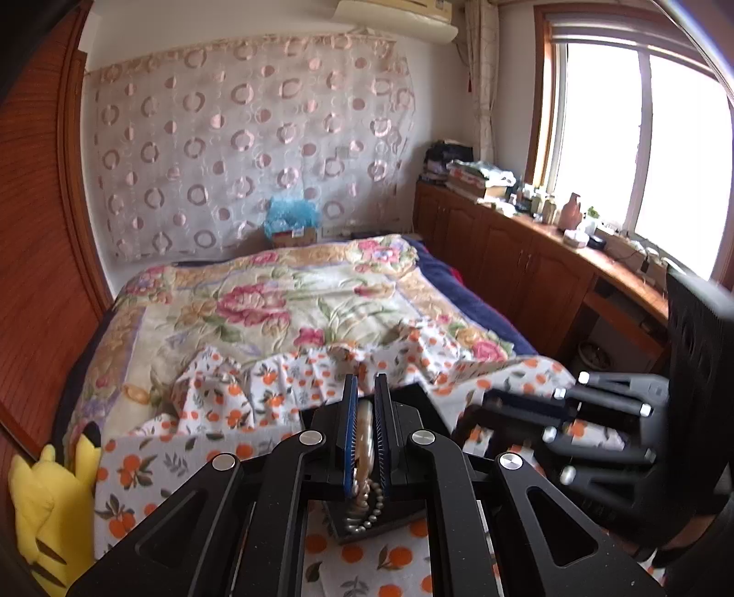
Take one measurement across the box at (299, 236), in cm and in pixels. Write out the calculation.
Real span ≈ 29.9 cm
Edge pixels: (271, 240), (317, 235)
Span in pixels = √((317 − 271)² + (240 − 235)²) = 46 px
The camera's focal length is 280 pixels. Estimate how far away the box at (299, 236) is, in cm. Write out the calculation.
Distance = focal length × real span / span in pixels = 280 × 29.9 / 46 = 182.0 cm
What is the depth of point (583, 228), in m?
1.100
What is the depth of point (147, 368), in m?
0.631
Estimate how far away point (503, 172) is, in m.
1.491
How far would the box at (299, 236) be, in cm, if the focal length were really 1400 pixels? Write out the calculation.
Distance = focal length × real span / span in pixels = 1400 × 29.9 / 46 = 910.0 cm
